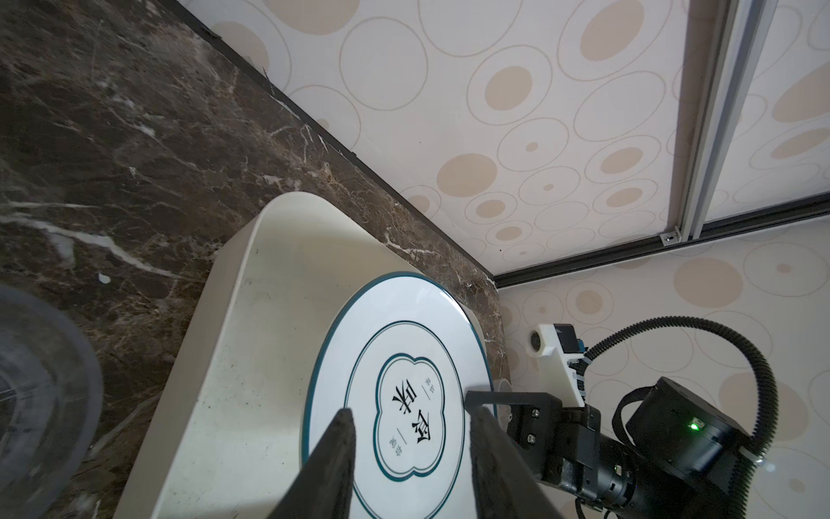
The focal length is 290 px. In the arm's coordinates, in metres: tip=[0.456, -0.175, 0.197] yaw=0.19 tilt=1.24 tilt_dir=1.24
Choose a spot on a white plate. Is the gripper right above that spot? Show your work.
White plate: pixel (402, 359)
Where the gripper would land: (171, 430)
Error right in the picture ≈ 0.102 m
Error up in the picture ≈ 0.044 m
Picture right, in the arm's axes = (cos(yaw), sin(yaw)) = (cos(0.19), sin(0.19)) = (0.982, 0.189)
Picture up, in the arm's axes = (-sin(yaw), cos(yaw)) = (-0.189, 0.982)
Move = error right · picture right + error up · picture up = 0.102 · (0.982, 0.189) + 0.044 · (-0.189, 0.982) = (0.092, 0.062) m
Target = tip + move = (0.456, -0.175) + (0.092, 0.062) = (0.548, -0.113) m
Distance to move = √(0.092² + 0.062²) = 0.111 m
Lined up (within 0.02 m)? 0.111 ≥ 0.02, so no
